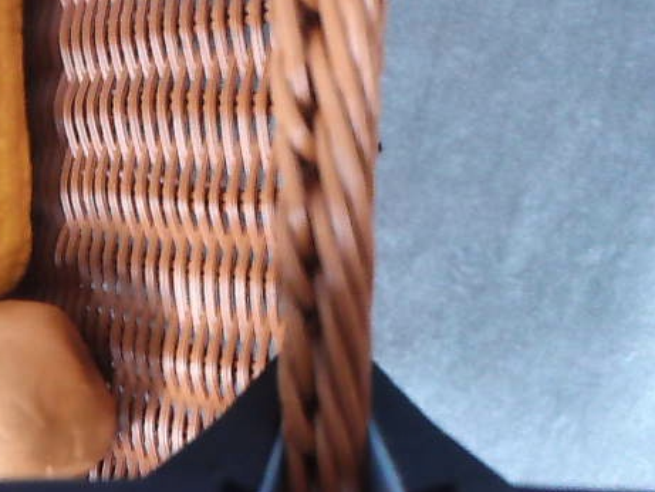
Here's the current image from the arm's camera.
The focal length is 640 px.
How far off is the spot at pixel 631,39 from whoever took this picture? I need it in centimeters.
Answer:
23.0
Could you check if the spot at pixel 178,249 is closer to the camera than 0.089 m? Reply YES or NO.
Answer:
NO
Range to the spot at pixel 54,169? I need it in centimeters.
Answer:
19.8
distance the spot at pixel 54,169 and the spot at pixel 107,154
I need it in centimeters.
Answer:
2.3
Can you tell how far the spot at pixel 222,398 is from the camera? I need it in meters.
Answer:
0.174
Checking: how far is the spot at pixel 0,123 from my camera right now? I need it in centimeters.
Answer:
18.6
